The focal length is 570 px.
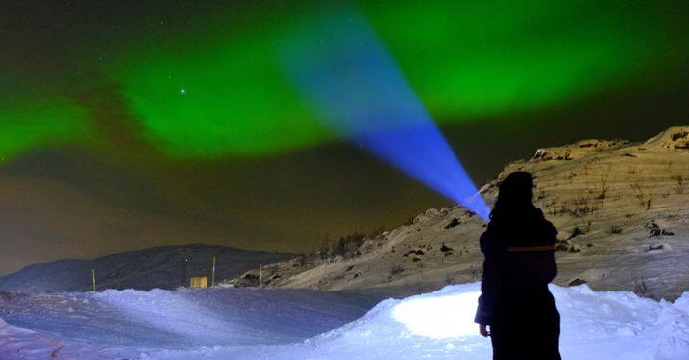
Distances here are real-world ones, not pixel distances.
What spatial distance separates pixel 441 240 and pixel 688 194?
8.69 meters

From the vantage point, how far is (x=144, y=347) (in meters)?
7.63

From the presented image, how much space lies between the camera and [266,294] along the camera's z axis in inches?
568

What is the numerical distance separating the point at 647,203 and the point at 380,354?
51.6ft

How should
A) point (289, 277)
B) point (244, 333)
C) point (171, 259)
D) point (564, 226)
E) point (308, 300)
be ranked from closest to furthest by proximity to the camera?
point (244, 333), point (308, 300), point (564, 226), point (289, 277), point (171, 259)

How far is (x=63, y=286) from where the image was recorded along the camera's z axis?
49014mm

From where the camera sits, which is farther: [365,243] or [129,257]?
[129,257]

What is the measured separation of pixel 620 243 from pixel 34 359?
1471 centimetres

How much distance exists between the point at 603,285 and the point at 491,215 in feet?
32.3

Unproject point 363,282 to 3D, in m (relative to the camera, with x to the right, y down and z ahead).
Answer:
(0.68, 3.73, 20.96)

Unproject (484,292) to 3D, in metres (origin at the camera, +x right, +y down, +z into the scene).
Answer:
(0.91, 0.73, 3.73)

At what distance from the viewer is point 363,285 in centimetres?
2048

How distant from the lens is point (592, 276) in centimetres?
1317

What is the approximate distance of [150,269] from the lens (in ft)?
181

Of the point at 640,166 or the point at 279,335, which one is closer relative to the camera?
the point at 279,335

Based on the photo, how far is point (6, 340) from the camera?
708 centimetres

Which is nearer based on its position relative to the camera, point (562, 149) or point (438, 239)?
point (438, 239)

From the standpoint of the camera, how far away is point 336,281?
23027 mm

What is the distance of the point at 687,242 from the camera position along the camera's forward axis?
541 inches

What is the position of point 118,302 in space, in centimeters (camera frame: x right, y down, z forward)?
(-446, 242, 1124)

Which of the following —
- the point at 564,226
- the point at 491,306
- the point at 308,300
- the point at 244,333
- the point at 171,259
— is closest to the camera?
the point at 491,306

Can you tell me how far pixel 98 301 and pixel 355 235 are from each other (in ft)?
78.5

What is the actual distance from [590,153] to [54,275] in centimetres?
5570
